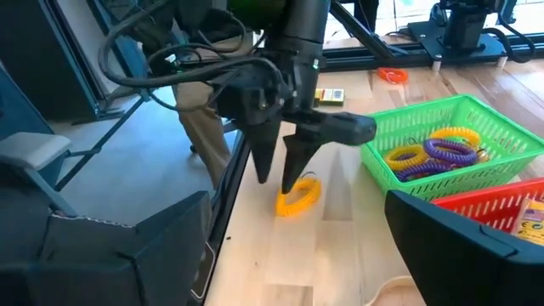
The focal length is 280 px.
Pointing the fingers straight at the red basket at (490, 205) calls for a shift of 16.8 centimeters right and 6.6 centimeters down.
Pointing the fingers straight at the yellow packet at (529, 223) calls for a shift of 17.9 centimeters right and 6.7 centimeters down.
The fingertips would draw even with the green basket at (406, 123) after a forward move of 23.2 centimeters.
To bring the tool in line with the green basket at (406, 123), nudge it right.
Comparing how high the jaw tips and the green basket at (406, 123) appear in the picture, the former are lower.
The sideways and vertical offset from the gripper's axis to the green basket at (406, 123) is 14.7 centimeters right and 2.9 centimeters down.
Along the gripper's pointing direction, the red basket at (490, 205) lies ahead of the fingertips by 10.4 centimeters.
